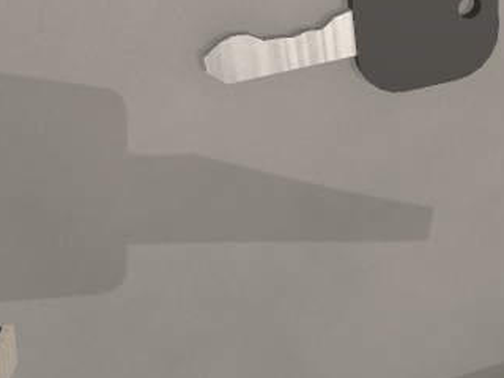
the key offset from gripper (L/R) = 1.6 cm right
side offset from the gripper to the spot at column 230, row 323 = 1.0 cm left
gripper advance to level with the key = 3.0 cm
